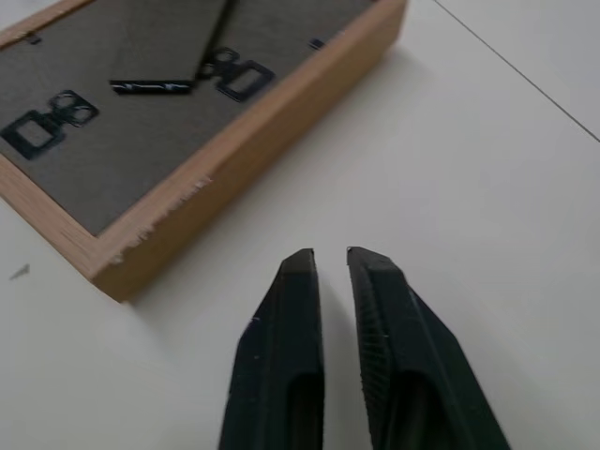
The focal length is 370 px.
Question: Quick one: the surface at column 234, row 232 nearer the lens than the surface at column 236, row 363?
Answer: no

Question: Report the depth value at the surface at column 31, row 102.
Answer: 12.8 cm

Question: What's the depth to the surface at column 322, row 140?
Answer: 14.5 cm

